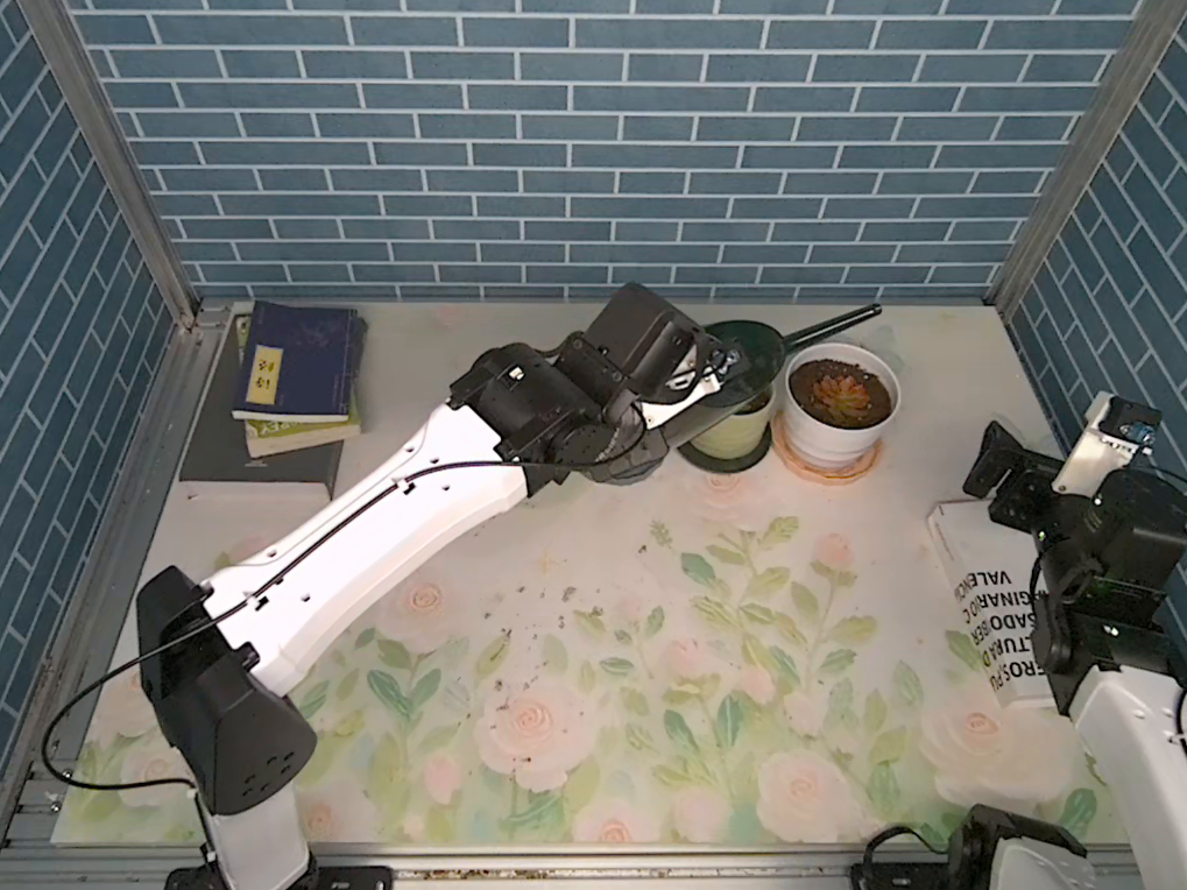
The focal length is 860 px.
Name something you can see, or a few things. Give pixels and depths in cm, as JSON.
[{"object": "dark blue book", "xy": [282, 336], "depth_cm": 108.7}]
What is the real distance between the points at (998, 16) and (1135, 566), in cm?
63.9
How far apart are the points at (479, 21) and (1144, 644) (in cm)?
83.6
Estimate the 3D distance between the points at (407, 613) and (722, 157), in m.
0.667
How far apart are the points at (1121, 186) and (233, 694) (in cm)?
109.6
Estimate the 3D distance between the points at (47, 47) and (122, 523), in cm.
55.0
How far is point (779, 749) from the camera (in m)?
0.847
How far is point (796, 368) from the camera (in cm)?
102.5
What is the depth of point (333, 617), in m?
0.462
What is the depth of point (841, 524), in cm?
101.8
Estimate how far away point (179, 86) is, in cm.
100.9
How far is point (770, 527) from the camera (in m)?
1.012
